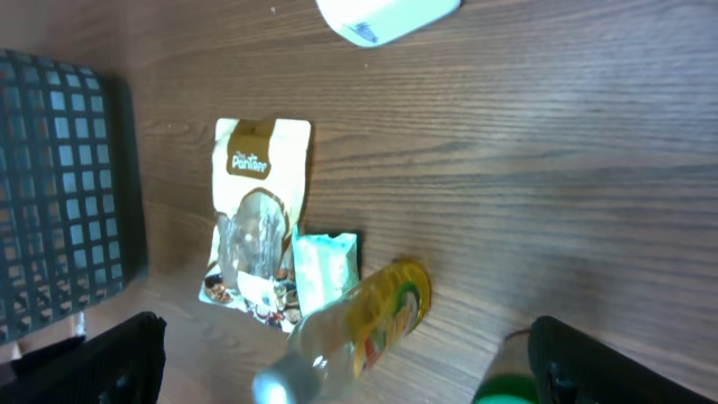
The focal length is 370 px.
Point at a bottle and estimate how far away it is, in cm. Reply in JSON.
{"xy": [348, 332], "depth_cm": 22.4}
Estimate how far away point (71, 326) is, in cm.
84.2
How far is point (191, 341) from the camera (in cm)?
56.1
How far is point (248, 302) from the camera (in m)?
0.419
